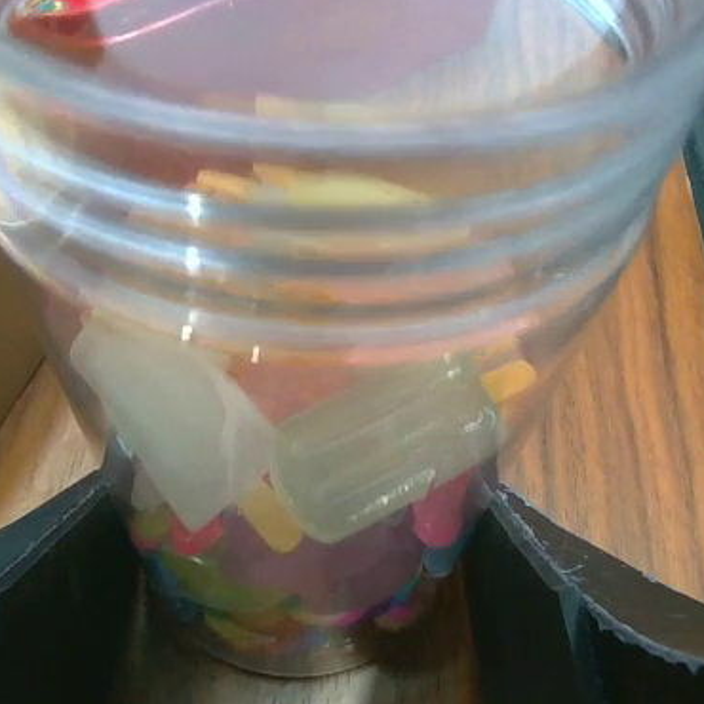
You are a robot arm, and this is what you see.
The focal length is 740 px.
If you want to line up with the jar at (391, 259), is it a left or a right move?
Confirmed: right.

